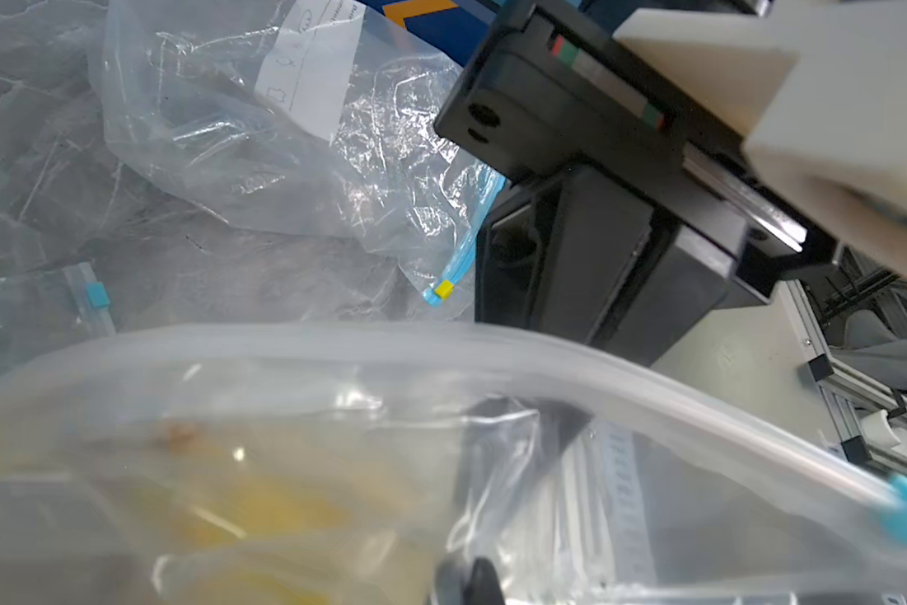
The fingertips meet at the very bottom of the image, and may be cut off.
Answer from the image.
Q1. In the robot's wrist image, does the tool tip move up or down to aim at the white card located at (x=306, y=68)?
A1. up

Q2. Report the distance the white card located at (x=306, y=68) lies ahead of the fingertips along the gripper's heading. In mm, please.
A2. 316 millimeters

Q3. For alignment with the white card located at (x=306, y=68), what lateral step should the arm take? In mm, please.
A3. 104 millimeters to the left

